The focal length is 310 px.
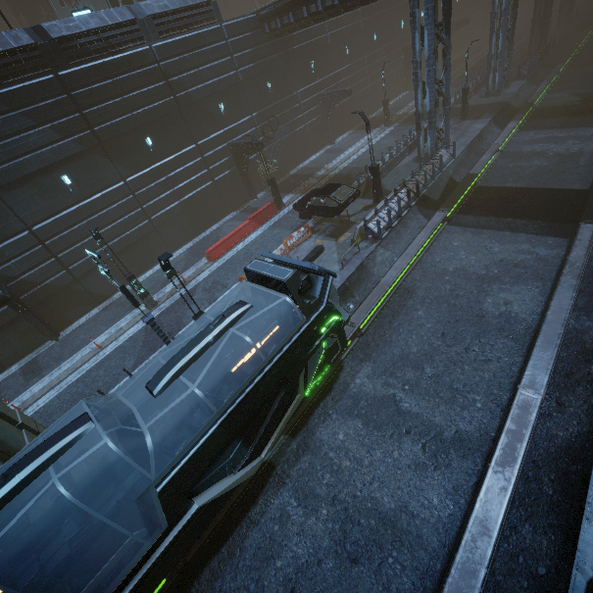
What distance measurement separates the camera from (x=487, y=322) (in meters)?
12.9

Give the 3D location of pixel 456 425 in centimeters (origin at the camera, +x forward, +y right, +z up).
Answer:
(1036, 527, -425)

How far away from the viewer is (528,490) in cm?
852

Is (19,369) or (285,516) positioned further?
(19,369)

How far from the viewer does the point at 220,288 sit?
61.2ft

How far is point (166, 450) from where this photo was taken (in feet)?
25.2

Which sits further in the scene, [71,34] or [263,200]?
[263,200]

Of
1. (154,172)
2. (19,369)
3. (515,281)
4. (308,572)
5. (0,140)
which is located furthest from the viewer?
(154,172)

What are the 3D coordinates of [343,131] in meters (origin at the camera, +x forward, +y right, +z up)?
(35.00, 5.33, 18.66)

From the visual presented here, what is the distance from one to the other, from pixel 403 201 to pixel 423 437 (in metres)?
13.9

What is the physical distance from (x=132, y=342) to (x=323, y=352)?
1145cm

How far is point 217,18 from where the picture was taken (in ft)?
73.0

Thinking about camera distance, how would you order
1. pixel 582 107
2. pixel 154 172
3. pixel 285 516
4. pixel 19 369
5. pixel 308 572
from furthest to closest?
pixel 582 107 → pixel 154 172 → pixel 19 369 → pixel 285 516 → pixel 308 572

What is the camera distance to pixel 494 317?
42.6ft

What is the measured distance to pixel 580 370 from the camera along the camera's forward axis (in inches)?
400

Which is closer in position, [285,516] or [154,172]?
[285,516]

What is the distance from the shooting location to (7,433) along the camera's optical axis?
27.7ft

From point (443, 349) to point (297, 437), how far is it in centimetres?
669

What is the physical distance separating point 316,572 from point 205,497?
377 cm

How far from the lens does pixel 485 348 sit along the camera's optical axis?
39.6ft

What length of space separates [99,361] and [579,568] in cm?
1940

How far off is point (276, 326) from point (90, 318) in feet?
56.6

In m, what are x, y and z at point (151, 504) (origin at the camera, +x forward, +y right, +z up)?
(8.77, -3.97, -5.68)
